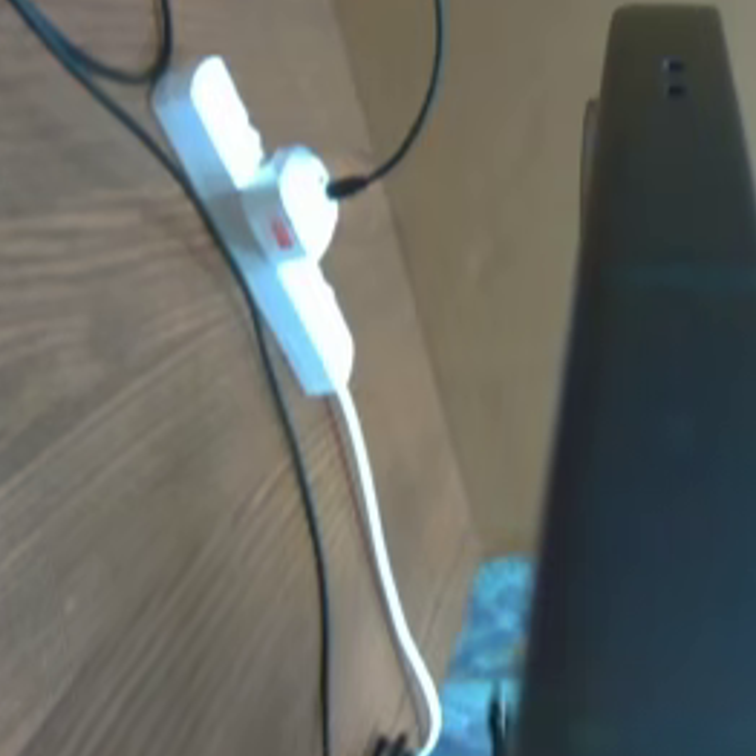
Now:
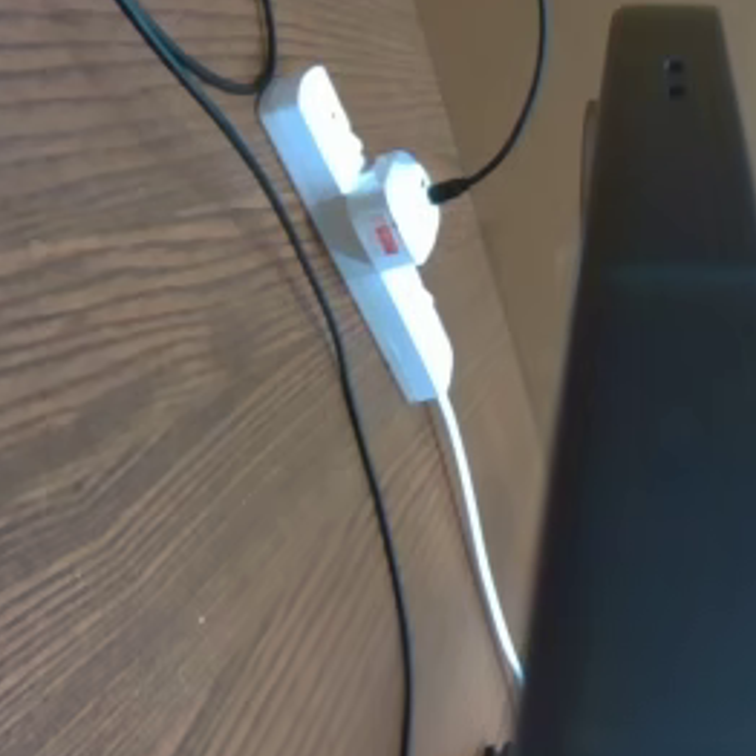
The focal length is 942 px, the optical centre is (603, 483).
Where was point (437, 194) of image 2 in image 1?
[335, 190]
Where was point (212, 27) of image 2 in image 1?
[102, 15]
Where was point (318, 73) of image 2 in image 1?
[215, 65]
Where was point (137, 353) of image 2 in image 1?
[6, 340]
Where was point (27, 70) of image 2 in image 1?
out of view
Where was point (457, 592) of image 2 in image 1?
[352, 584]
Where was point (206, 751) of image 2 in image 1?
[69, 734]
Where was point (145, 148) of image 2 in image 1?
[23, 136]
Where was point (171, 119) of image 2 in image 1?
[53, 108]
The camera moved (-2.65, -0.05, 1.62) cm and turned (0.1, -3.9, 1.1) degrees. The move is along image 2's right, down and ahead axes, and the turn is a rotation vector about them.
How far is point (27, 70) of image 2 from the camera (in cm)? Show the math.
In image 1: out of view, so can't triangulate
Depth by eye ~ 31.4 cm
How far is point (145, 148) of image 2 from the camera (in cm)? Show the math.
In image 1: (23, 136)
Lens distortion: too large to triangulate
Depth by eye ~ 37.3 cm
